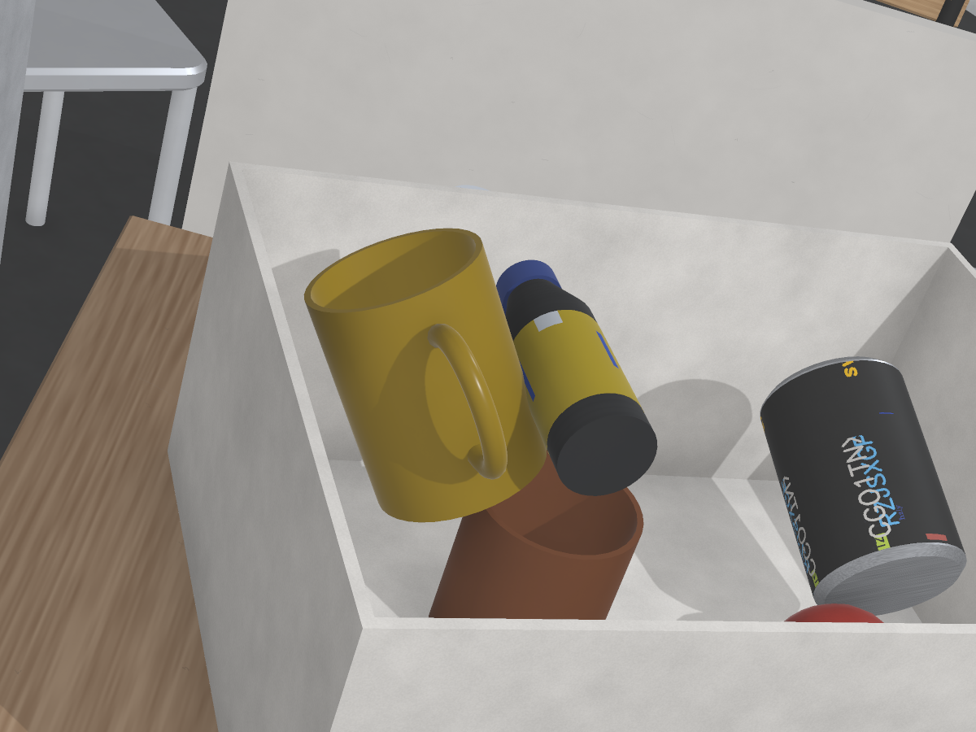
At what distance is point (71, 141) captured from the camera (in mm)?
2694

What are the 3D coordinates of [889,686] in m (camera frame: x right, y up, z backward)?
(0.151, -0.120, -0.628)

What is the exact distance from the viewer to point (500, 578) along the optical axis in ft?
2.426

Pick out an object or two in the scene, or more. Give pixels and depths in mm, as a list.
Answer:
- mug (424, 372): 696 mm

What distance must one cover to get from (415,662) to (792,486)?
1.033 ft

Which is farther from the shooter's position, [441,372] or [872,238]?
[872,238]

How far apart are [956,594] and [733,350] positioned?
0.569 feet

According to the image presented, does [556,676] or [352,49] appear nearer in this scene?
[556,676]

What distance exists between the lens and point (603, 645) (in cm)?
57.1

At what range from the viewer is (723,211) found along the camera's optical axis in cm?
140.4

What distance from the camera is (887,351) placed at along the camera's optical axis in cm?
94.0

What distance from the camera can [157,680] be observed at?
723 mm

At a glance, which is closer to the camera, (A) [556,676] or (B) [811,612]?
(A) [556,676]

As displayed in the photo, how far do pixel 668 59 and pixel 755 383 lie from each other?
48.0cm

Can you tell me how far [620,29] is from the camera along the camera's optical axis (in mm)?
1324

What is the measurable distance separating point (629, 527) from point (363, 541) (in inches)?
5.58

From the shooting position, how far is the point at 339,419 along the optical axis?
34.04 inches

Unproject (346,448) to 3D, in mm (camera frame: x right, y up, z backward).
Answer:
(-75, -43, -878)
